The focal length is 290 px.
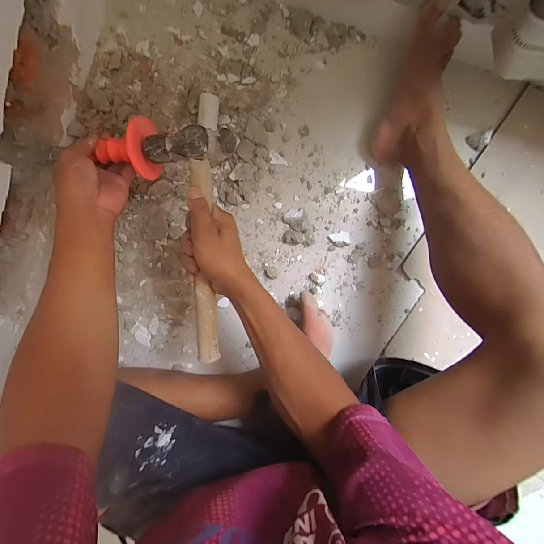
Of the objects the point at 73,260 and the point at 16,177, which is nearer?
the point at 73,260

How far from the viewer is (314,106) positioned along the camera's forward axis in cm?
52.0

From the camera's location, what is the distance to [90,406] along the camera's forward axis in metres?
0.292

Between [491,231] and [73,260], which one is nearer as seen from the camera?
[73,260]

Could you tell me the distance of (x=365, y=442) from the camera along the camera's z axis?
291 mm

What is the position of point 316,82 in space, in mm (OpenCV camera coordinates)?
(80, -335, 519)

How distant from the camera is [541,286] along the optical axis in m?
0.353

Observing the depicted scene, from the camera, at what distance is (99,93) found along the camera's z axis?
0.459 m

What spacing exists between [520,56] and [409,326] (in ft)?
1.505

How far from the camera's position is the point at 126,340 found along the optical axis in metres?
0.517

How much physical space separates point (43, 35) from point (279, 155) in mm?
358

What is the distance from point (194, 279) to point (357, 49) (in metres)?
0.498

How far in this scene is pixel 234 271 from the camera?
0.352m

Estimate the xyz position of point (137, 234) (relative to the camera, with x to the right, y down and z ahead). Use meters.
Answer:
(-0.231, -0.064, 0.505)

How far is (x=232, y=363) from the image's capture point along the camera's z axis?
1.768 ft

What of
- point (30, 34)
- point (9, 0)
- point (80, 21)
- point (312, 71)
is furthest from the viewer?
point (312, 71)

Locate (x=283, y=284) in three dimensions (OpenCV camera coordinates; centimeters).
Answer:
(2.1, 2.3, 53.7)

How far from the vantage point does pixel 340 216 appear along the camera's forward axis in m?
0.542

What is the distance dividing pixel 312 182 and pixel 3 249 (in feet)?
1.580

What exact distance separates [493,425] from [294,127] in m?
0.524

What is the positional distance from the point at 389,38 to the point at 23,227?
2.162ft

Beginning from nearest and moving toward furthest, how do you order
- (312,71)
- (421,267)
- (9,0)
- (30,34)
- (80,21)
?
(9,0) → (30,34) → (80,21) → (312,71) → (421,267)

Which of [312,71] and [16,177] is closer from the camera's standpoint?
[16,177]
